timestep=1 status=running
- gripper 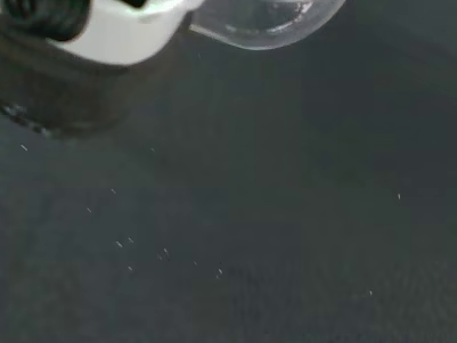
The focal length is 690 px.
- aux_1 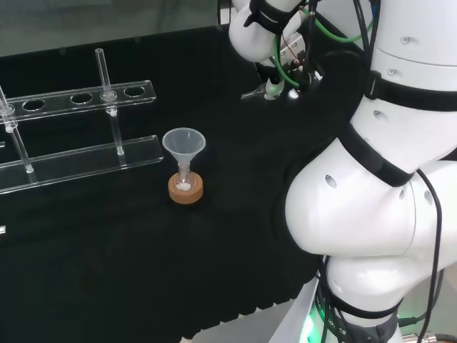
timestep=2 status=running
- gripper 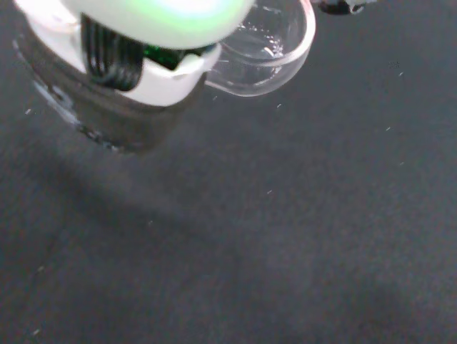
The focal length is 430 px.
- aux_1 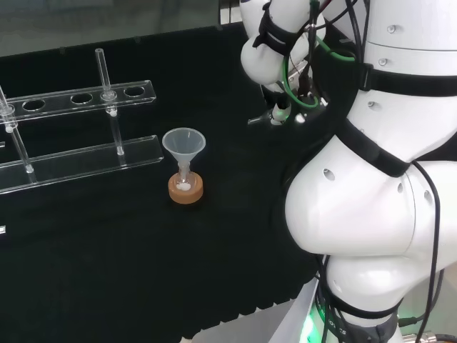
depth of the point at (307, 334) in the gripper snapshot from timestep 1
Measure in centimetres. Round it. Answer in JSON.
{"result_cm": 25}
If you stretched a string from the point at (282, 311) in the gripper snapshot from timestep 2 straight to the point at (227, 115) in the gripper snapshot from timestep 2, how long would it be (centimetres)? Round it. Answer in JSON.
{"result_cm": 10}
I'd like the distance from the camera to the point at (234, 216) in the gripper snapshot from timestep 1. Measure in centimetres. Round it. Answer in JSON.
{"result_cm": 28}
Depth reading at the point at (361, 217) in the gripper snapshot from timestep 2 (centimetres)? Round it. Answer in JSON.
{"result_cm": 20}
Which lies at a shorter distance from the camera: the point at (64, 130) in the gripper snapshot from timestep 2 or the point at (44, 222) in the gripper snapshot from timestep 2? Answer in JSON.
{"result": "point at (44, 222) in the gripper snapshot from timestep 2"}
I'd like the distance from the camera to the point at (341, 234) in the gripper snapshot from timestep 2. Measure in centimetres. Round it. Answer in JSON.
{"result_cm": 19}
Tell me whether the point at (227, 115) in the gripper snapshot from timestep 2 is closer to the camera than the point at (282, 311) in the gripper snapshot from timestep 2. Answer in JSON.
{"result": false}
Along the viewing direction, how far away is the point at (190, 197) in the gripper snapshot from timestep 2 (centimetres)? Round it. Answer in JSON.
{"result_cm": 17}
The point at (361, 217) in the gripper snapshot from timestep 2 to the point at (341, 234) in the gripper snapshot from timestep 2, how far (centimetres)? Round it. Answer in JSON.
{"result_cm": 2}
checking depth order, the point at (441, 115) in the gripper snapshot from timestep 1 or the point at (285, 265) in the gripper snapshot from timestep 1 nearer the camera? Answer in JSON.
{"result": "point at (285, 265) in the gripper snapshot from timestep 1"}
